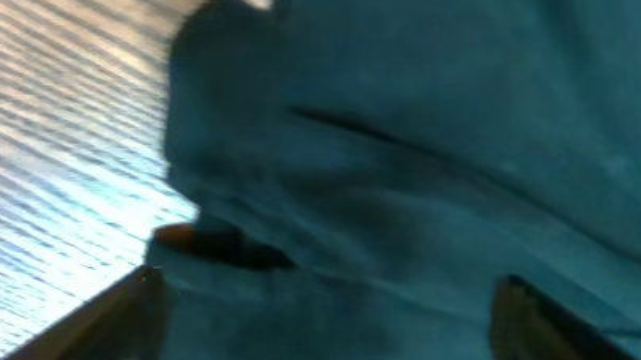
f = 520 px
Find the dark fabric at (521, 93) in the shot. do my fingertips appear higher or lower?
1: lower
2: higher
1

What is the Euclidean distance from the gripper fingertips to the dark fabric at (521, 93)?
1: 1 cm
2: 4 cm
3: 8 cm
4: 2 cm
3

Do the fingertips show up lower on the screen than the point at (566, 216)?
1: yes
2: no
1

